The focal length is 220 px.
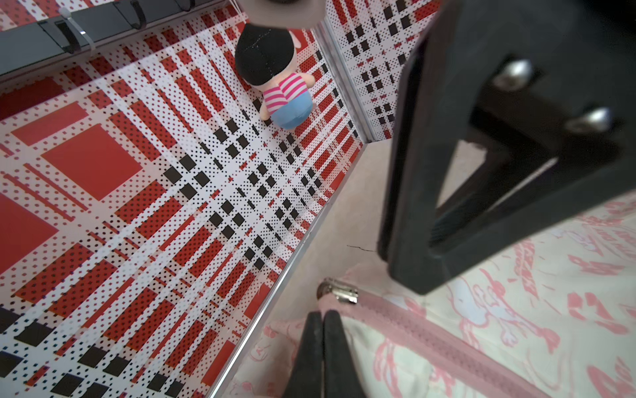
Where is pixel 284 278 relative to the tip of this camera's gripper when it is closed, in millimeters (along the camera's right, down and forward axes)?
(-84, 120, 404)

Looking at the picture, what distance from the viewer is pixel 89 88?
29.2 cm

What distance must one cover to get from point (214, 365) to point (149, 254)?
23.0 centimetres

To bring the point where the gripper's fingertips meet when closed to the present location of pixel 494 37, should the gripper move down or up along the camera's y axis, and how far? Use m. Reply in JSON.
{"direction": "up", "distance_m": 0.083}

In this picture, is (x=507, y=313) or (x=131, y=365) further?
(x=131, y=365)

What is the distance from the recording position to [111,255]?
310 mm

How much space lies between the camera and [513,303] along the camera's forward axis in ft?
0.495

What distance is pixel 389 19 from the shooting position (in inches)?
21.06

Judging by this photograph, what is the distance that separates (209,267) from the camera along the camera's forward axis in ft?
1.351

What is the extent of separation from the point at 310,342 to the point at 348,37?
2.275 feet

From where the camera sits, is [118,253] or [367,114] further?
[367,114]

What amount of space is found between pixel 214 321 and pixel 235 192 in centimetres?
23.0

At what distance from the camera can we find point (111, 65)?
0.307 m

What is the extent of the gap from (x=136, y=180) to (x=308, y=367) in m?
0.386

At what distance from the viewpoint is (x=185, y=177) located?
38.2 centimetres

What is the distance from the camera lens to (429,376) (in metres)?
0.104

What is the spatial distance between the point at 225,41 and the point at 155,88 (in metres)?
0.163

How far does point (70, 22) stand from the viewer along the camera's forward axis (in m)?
0.251

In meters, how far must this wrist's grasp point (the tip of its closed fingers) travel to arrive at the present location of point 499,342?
0.115

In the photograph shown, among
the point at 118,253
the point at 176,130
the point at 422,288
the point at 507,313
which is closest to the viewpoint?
the point at 422,288

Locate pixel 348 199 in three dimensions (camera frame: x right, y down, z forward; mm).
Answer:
(66, 6, 546)

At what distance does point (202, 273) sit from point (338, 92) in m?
0.569

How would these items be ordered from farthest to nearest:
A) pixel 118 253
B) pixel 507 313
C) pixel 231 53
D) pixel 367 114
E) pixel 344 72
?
pixel 367 114 > pixel 344 72 > pixel 231 53 > pixel 118 253 > pixel 507 313

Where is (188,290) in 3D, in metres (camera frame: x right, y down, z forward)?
(-0.230, 0.150, 0.386)

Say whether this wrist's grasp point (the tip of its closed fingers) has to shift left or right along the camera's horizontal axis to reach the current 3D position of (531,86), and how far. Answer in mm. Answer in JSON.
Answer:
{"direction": "right", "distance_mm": 49}

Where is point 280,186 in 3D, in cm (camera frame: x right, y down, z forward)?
(-9.7, -2.3, 53.6)
